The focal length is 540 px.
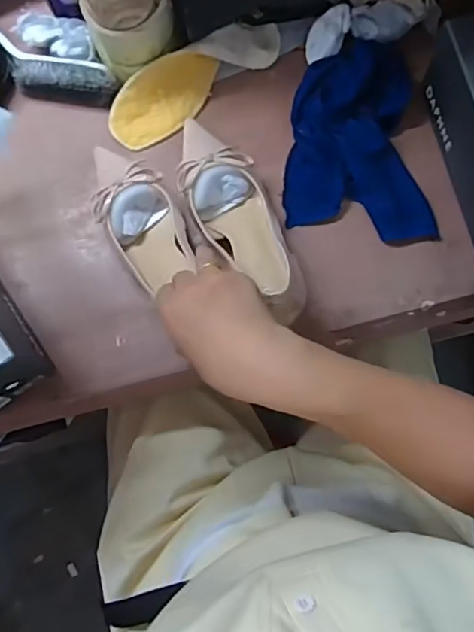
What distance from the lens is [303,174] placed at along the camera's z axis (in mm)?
549

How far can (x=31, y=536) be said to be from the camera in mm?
1115

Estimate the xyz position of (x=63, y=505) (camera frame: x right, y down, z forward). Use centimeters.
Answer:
(-37.2, 40.7, 116.5)

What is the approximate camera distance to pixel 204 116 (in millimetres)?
575

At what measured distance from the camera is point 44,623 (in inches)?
42.19

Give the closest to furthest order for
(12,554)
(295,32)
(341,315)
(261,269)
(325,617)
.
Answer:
(325,617), (261,269), (341,315), (295,32), (12,554)

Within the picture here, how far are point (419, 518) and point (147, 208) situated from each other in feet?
1.29

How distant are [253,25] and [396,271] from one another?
0.30 m

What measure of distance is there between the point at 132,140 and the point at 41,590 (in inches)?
37.16

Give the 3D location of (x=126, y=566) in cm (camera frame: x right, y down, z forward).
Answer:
(-10.6, 24.0, 52.1)

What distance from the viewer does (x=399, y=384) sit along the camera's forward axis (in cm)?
36.3

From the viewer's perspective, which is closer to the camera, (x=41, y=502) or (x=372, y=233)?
(x=372, y=233)

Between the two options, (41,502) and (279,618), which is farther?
(41,502)

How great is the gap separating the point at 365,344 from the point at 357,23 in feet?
1.10

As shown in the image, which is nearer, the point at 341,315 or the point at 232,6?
the point at 341,315

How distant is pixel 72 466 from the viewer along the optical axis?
1.19m

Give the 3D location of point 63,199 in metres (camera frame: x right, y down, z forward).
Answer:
(-0.183, -0.123, 0.568)

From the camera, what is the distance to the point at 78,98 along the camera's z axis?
0.58 m

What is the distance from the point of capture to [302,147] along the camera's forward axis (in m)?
0.55

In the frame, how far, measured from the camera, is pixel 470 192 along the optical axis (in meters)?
0.52

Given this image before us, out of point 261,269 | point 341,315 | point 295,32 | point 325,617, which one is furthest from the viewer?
point 295,32

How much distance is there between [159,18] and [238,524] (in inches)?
18.90

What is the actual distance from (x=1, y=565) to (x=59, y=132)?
0.89 metres
